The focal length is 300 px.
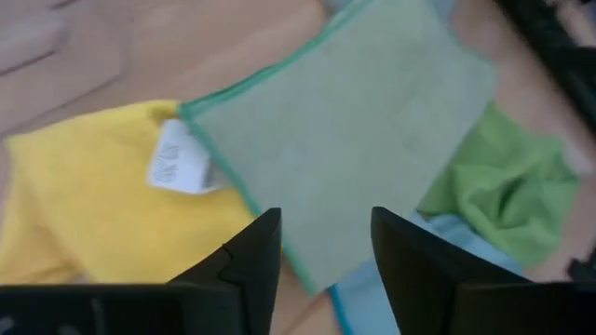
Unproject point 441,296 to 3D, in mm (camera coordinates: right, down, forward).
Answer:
(30, 27, 63)

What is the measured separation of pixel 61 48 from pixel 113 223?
15.4cm

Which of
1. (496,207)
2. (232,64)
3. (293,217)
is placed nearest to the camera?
(293,217)

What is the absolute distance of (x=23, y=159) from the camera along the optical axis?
0.197 meters

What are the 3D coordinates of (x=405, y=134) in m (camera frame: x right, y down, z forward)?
(0.109, -0.038, 0.313)

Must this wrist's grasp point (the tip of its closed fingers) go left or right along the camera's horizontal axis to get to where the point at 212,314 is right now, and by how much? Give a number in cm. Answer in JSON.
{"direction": "left", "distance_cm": 2.3}

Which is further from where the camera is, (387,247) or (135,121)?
(135,121)

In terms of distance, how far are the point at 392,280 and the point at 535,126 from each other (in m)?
0.465

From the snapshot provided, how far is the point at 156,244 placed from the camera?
0.720 feet

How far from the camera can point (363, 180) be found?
0.287m

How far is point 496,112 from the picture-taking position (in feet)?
1.240

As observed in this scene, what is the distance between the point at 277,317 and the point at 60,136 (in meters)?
0.215

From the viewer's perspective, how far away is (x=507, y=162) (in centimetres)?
33.0

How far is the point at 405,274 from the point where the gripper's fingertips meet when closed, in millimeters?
36

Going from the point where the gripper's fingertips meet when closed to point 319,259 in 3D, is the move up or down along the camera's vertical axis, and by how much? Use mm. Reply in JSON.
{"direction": "down", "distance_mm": 56}

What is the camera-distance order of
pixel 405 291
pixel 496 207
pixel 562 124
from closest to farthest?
pixel 405 291, pixel 496 207, pixel 562 124

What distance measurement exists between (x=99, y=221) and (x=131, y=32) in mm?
168

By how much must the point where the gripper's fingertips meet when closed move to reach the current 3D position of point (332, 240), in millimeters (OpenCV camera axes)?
(18, 42, 154)

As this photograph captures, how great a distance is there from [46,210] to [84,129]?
0.190ft

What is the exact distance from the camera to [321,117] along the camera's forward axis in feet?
0.955

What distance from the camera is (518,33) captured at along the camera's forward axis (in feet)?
1.470

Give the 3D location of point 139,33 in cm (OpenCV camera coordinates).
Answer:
(-14.4, -12.2, 26.6)

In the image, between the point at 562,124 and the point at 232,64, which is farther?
the point at 562,124

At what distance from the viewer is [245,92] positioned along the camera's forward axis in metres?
0.253

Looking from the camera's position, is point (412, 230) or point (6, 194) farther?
point (6, 194)

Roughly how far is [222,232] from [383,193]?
155 mm

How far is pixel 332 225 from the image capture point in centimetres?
26.5
